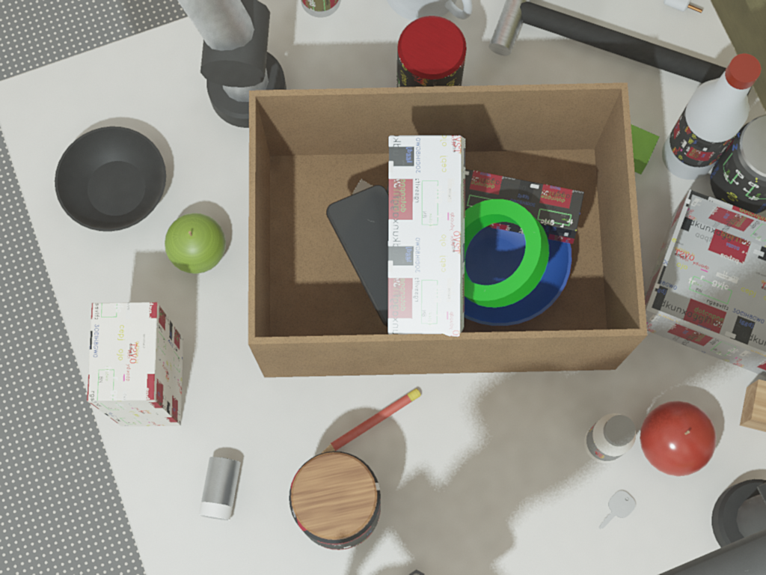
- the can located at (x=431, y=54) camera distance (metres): 1.33
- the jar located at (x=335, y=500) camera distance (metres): 1.19
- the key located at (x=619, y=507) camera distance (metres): 1.32
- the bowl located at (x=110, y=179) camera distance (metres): 1.41
